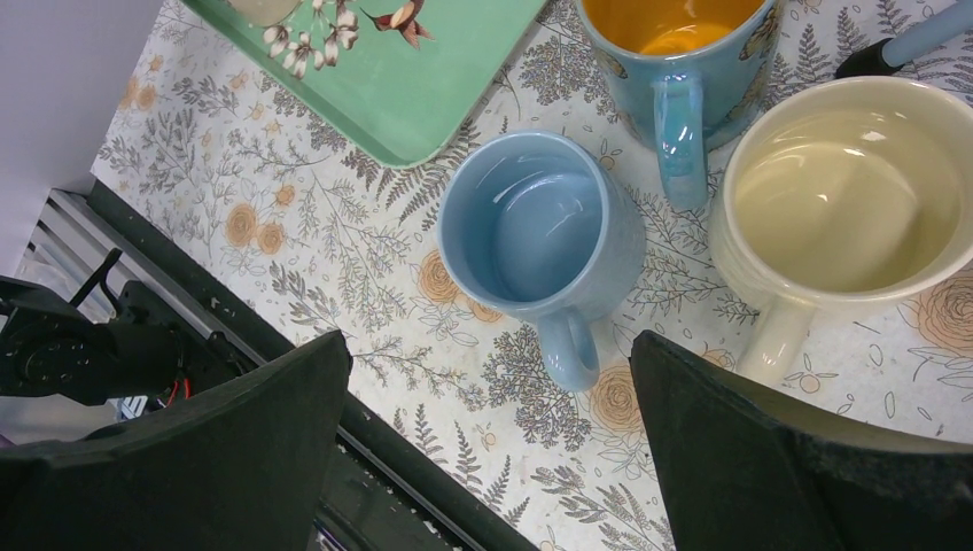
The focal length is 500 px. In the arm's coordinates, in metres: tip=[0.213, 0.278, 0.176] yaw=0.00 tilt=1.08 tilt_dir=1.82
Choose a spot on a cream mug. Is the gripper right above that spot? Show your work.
Cream mug: at (842, 217)
Spot straight below the gripper: (580, 347)
Gap right in the image ≈ 0.127 m
Gap up in the image ≈ 0.067 m
Image right, in the arm's axes = (cos(yaw), sin(yaw)) = (cos(0.00), sin(0.00)) = (1.000, 0.000)
Image up, in the arm's axes = (-sin(yaw), cos(yaw)) = (0.000, 1.000)
Move = gap right · image right + gap up · image up = 0.127 · (1.000, 0.000) + 0.067 · (0.000, 1.000) = (0.127, 0.067) m
New position = tip + move = (0.213, 0.278) + (0.127, 0.067) = (0.340, 0.345) m
Length of the move = √(0.127² + 0.067²) = 0.144 m
Lined up (within 0.02 m)? 0.144 ≥ 0.02, so no
